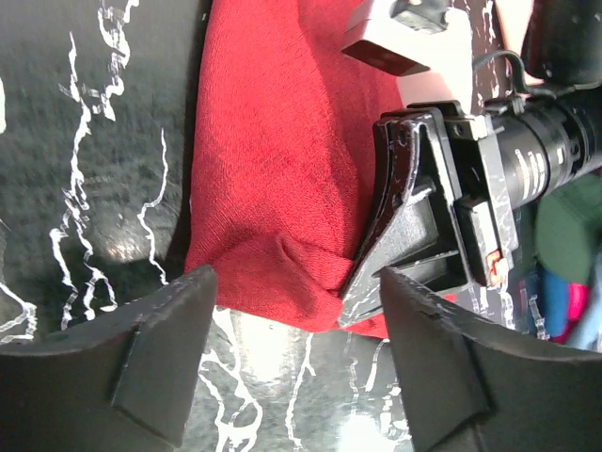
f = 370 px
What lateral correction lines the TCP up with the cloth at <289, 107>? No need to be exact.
left: 6 mm
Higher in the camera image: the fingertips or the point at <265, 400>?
the fingertips
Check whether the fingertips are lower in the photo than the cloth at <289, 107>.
yes
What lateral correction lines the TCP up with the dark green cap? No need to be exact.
right: 327 mm
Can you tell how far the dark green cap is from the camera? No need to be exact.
about 443 mm
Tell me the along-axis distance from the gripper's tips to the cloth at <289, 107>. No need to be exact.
about 97 mm
